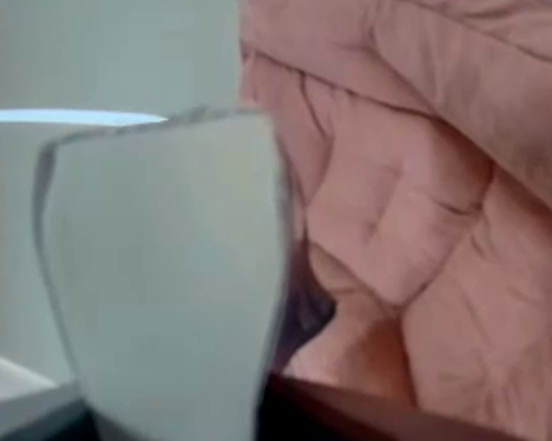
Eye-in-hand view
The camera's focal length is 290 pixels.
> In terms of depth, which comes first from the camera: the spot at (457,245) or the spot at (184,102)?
the spot at (457,245)
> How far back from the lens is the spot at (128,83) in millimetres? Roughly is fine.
936 mm
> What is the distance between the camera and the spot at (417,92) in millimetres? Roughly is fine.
378 mm
